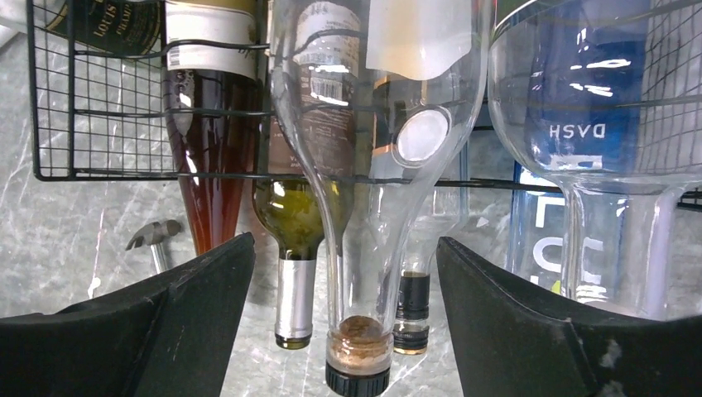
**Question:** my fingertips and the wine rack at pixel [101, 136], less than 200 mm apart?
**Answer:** No

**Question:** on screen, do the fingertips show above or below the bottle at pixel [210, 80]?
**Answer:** Below

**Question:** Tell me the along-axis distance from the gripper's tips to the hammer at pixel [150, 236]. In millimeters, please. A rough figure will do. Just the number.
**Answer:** 126

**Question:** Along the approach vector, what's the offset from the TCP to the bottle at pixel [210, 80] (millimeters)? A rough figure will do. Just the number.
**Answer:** 163

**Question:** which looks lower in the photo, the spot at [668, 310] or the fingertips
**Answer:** The spot at [668, 310]

